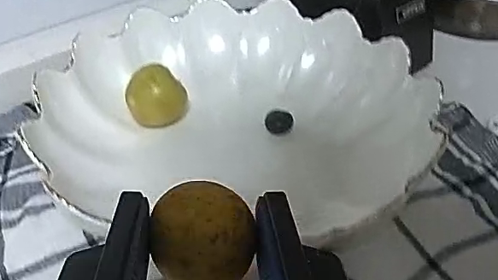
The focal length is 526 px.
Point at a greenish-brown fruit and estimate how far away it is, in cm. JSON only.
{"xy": [202, 238], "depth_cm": 11.1}
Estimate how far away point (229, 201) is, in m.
0.117
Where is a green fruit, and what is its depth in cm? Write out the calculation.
Location: (156, 95)
Edge pixels: (135, 72), (174, 124)
Size in the image = sqrt((174 - 135)^2 + (124 - 72)^2) = 65 px
Actual size: about 5.0 cm
Depth = focal length * actual size / size in the image = 526 * 5.0 / 65 = 40.5 cm
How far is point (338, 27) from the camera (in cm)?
43.3
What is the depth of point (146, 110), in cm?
40.0
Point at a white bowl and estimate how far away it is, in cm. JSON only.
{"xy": [343, 81], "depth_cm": 41.6}
